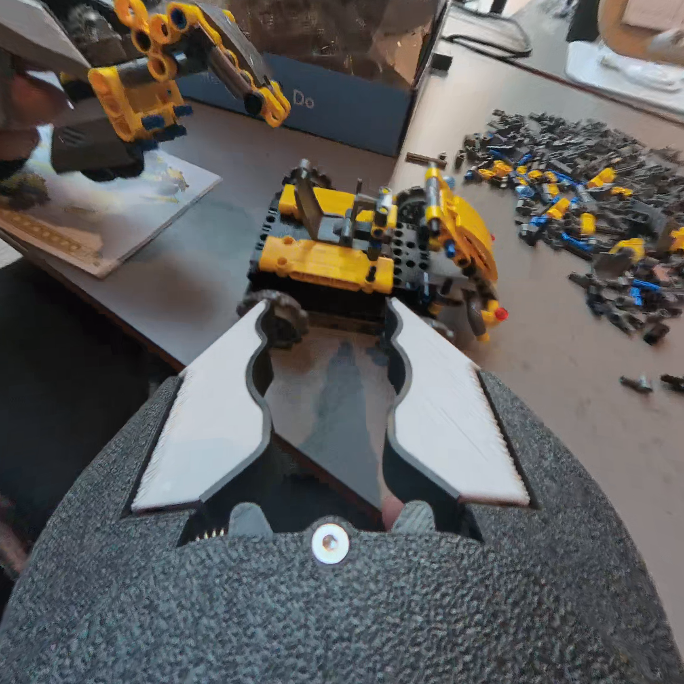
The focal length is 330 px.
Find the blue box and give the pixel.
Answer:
(343, 115)

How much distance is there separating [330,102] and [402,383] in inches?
11.12

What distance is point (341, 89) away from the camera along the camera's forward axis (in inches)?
10.49

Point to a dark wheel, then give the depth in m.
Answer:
[287, 319], 0.165 m

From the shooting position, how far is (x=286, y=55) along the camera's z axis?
0.28 metres

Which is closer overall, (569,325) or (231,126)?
(569,325)

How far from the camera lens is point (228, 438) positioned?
73mm

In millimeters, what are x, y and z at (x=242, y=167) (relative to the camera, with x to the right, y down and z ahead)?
(-85, -149, 272)

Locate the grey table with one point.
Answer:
(533, 388)

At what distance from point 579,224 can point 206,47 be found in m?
0.30

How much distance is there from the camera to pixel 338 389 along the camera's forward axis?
7.28 inches

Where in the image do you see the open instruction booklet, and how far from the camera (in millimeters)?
(112, 216), 224 millimeters

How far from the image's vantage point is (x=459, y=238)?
0.17 metres

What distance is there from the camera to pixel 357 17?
292 millimetres

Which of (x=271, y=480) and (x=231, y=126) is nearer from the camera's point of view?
(x=271, y=480)

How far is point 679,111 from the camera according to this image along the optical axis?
0.43 meters

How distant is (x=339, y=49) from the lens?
278 millimetres

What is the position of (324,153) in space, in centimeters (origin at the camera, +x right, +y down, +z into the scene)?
(-1.6, -17.5, 29.7)

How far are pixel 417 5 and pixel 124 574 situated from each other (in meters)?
0.45

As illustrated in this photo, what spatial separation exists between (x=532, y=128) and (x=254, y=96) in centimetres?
37.6
